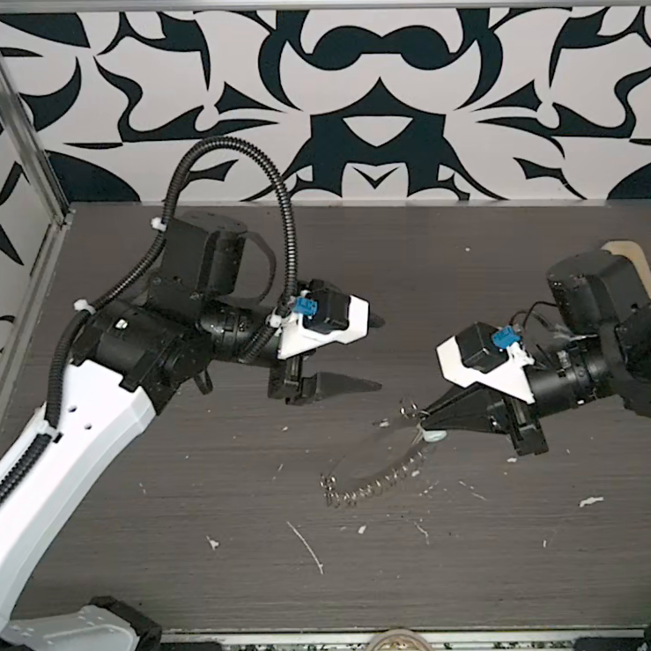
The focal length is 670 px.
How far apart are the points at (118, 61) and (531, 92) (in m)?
0.666
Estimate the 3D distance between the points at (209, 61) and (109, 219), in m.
0.373
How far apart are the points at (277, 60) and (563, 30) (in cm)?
44.0
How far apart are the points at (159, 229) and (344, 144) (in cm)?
66.4
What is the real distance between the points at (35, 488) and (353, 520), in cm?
51.8
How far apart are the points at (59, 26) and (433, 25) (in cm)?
56.2
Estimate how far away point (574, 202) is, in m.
1.268
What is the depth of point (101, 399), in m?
0.476
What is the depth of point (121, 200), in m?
1.262
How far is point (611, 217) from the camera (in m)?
1.264
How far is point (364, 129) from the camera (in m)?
1.159
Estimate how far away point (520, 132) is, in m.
1.163
